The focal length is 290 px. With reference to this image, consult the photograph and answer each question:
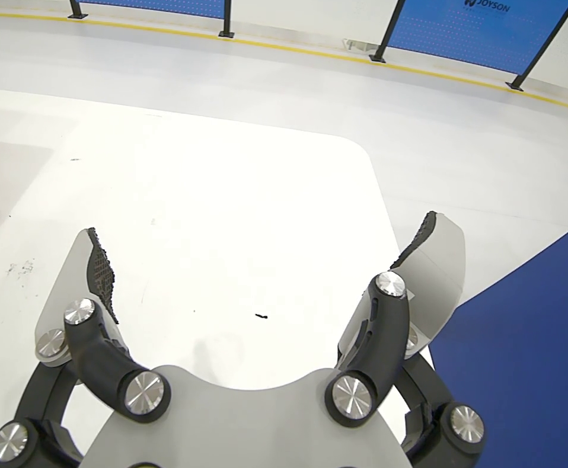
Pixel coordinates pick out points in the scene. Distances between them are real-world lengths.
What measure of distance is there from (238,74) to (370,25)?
1.320m

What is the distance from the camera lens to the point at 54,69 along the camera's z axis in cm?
159.0

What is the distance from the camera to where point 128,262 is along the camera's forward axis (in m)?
0.293

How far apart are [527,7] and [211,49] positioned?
272.8cm

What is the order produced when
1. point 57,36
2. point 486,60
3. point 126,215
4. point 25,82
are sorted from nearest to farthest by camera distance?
point 126,215, point 25,82, point 57,36, point 486,60

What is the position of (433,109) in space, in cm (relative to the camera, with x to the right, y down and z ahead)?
(111.7, -93.2, 210.3)

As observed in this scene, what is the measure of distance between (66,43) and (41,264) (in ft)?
8.204

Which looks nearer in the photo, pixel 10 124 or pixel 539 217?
pixel 10 124

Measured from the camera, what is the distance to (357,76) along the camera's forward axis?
7.235 feet

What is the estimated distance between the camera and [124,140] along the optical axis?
393 mm

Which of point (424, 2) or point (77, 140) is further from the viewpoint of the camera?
point (424, 2)

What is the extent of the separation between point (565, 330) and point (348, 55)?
262.9cm

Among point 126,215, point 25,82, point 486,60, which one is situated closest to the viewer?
point 126,215

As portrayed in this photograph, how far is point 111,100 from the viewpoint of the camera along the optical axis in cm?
149.4

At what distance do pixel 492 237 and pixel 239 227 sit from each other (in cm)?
150.4

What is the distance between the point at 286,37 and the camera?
233.9cm

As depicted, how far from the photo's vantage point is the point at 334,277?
33.0 centimetres

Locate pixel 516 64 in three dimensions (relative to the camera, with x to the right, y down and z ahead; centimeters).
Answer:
(223.2, -160.0, 256.4)

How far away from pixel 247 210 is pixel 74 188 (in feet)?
0.714

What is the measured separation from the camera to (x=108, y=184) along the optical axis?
34.4 cm

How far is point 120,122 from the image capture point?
16.31 inches

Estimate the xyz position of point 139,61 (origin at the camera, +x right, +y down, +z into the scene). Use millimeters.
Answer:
(-1029, -1203, 1796)

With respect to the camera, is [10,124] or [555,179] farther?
[555,179]
